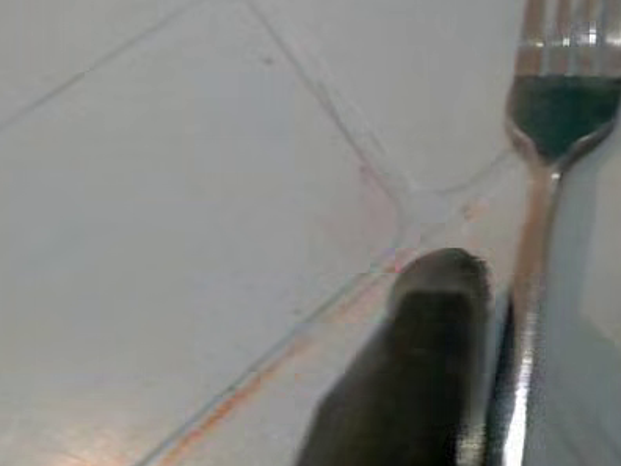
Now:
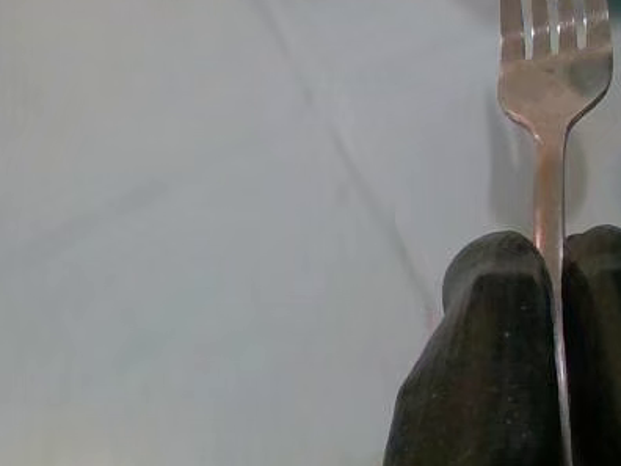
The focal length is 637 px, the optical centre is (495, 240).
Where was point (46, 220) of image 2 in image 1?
out of view
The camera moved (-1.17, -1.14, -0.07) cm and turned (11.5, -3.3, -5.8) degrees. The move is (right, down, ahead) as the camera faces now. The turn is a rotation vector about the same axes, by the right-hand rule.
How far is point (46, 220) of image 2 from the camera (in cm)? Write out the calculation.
In image 1: out of view, so can't triangulate
Depth by eye ≈ 16.4 cm
